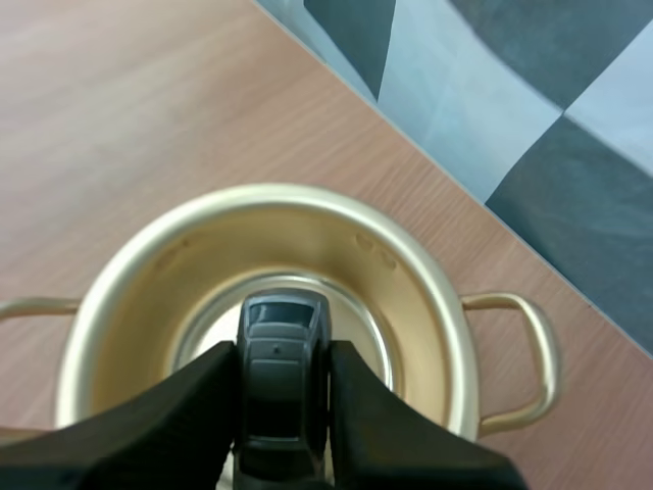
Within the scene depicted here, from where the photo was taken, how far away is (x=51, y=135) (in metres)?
0.272

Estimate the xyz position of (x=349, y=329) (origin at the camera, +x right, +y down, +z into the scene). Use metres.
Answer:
(0.012, 0.047, 0.233)

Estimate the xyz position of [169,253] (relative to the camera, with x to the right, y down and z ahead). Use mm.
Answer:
(-73, 2, 180)

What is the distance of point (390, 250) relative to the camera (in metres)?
0.185

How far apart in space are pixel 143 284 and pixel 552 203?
0.239 meters

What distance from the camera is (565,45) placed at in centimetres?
20.1

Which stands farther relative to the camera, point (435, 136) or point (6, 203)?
point (435, 136)

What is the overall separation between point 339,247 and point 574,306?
166 millimetres

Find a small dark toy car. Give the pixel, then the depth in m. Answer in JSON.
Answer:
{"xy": [280, 384], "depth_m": 0.101}

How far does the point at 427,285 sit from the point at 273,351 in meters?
0.096

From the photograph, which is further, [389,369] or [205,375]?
[389,369]

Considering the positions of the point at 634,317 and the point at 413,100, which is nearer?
the point at 634,317

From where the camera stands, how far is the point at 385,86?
370mm

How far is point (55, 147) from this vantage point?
26.9 centimetres

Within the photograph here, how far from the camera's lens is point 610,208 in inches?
8.92

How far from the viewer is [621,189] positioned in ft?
0.717

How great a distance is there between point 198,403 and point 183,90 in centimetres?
27.4

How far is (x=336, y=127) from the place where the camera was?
29.4cm
